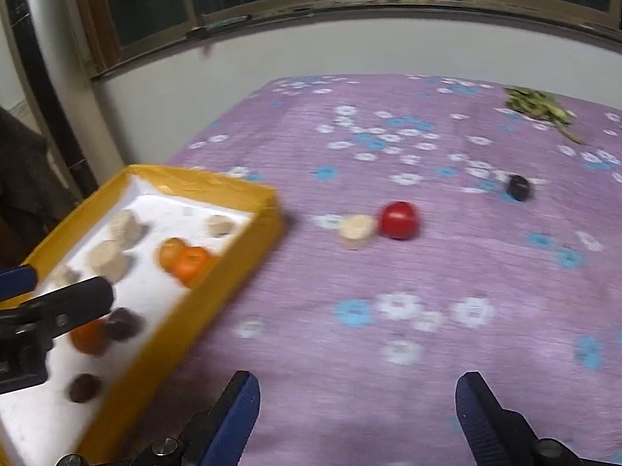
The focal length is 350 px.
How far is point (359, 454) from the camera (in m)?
0.171
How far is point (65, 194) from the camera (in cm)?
74.4
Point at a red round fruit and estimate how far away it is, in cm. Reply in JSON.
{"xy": [400, 221], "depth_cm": 25.8}
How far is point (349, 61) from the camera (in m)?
1.116
